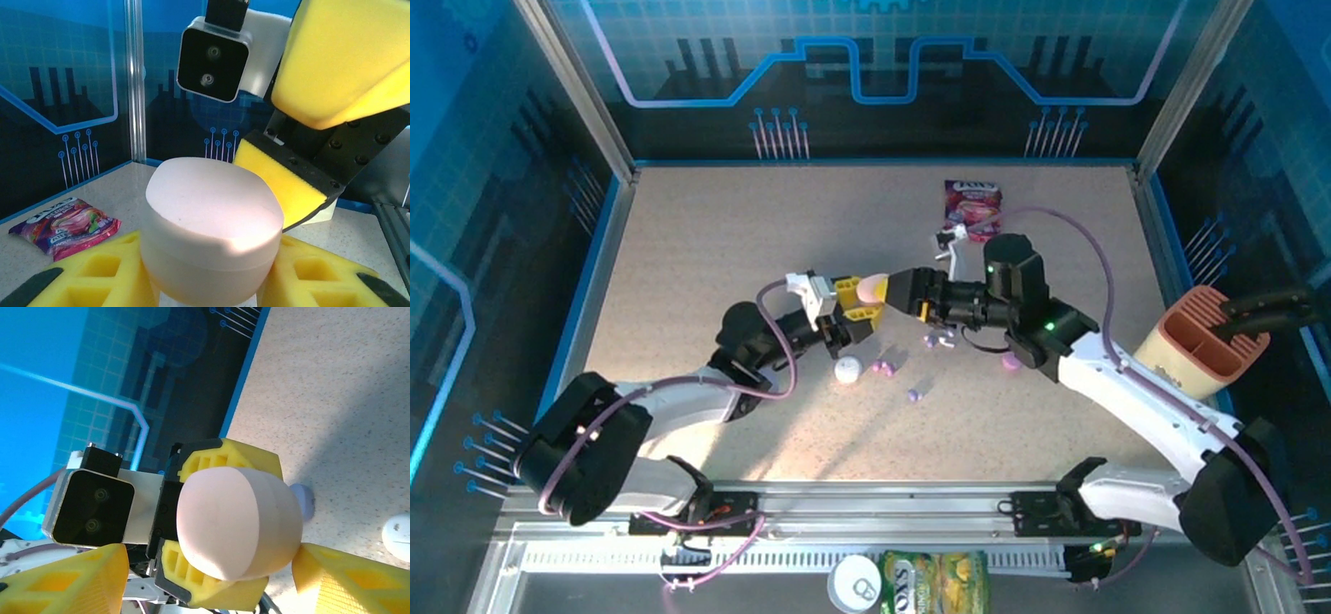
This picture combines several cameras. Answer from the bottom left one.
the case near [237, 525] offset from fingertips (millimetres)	9 to the right; 18 up; 4 back
